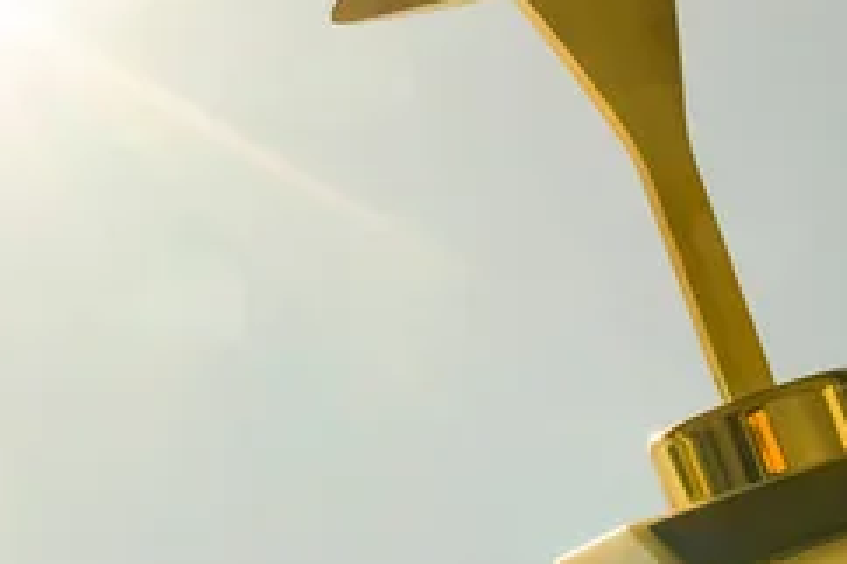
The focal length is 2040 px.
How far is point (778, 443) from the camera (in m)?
0.30
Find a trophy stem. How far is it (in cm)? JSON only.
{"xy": [701, 264], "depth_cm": 33.2}
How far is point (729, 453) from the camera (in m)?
0.31
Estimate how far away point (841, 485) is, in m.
0.29
